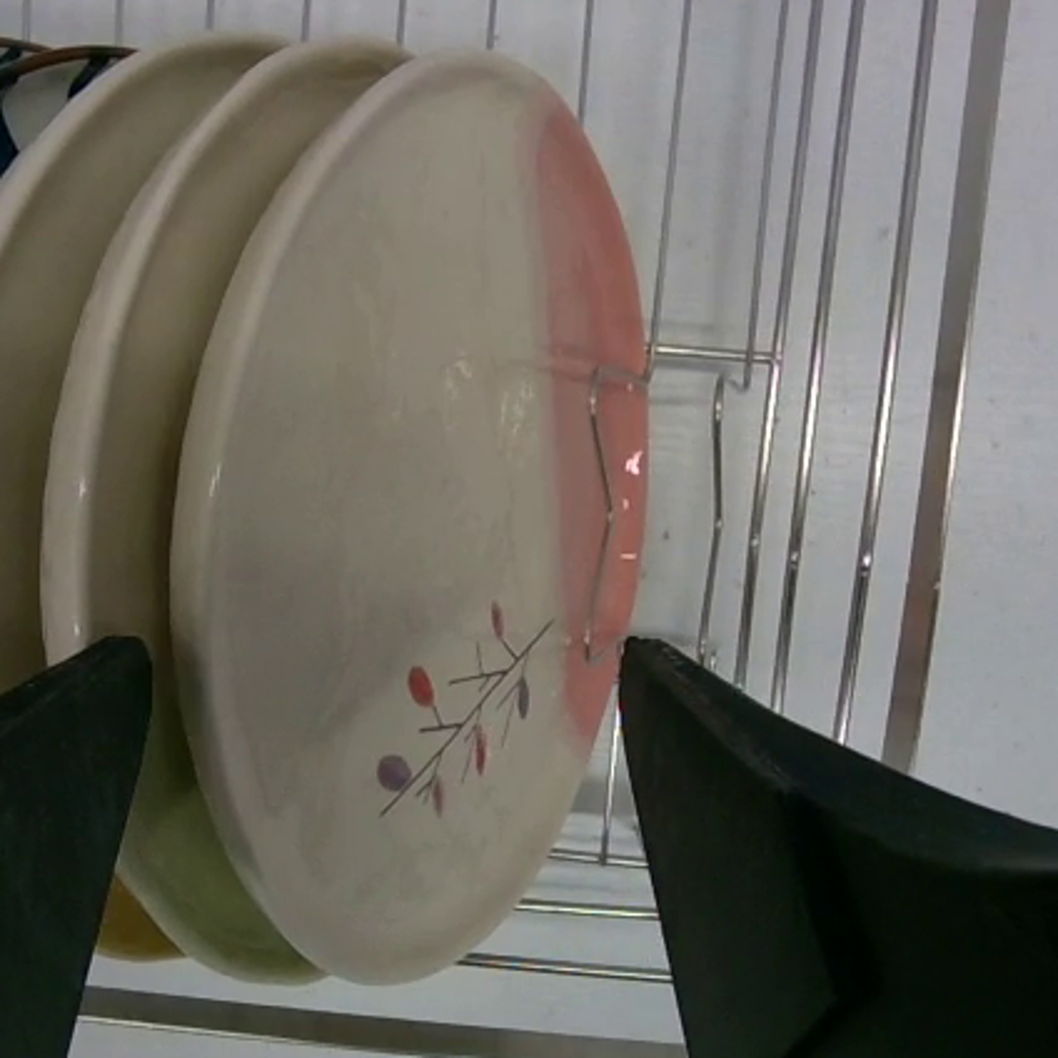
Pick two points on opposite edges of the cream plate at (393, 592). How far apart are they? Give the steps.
Physical size ≈ 18.7 cm
Edge pixels: (357, 978), (460, 56)
Size in pixels = sqrt((460 - 357)^2 + (978 - 56)^2) = 928 px
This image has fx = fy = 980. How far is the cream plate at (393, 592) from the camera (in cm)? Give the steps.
Depth = focal length * physical size / size in pixels = 980 * 18.7 / 928 = 19.7 cm
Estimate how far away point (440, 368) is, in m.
0.21
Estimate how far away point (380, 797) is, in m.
0.20
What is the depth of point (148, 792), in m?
0.16
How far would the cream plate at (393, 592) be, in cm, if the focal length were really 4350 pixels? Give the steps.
Depth = focal length * physical size / size in pixels = 4350 * 18.7 / 928 = 87.7 cm
